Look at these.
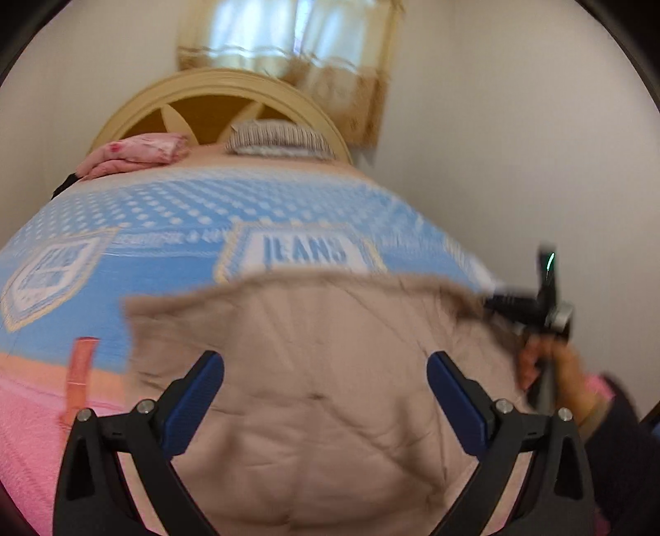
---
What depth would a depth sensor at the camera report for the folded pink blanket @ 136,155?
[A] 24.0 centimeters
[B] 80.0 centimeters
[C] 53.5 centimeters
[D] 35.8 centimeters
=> B
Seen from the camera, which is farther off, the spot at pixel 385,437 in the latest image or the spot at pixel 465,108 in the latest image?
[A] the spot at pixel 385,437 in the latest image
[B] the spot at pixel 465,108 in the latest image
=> B
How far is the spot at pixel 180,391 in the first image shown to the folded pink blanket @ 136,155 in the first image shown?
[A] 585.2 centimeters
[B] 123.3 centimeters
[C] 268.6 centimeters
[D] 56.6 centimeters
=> B
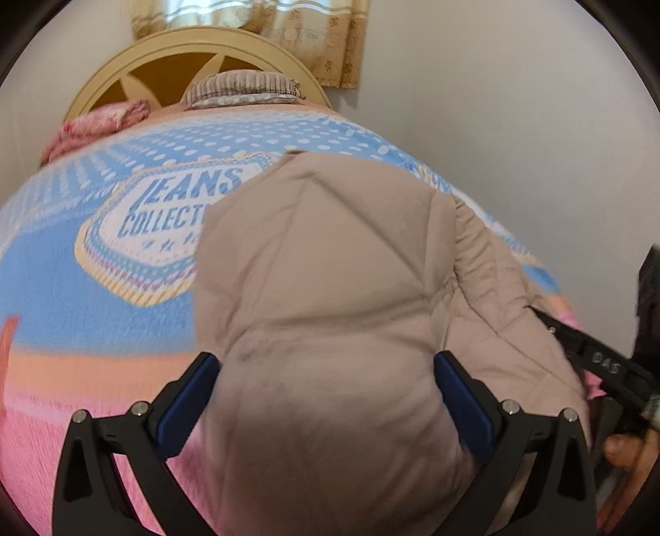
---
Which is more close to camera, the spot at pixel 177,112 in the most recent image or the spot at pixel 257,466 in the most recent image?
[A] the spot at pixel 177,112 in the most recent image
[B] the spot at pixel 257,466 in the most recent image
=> B
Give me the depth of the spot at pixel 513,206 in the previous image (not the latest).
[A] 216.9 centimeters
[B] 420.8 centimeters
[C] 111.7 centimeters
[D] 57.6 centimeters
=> C
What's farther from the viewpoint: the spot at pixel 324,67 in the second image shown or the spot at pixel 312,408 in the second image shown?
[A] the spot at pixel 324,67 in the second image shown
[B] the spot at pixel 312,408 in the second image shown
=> A
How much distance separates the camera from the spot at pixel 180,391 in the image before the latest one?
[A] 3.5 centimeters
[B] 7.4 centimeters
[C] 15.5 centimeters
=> B
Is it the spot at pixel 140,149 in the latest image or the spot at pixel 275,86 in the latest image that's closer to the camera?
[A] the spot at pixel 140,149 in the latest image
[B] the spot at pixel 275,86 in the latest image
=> A
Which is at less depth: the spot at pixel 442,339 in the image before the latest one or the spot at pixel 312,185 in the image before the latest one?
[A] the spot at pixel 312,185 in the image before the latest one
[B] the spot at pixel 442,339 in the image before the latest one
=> B
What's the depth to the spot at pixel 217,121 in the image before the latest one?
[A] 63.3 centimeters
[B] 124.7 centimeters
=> B
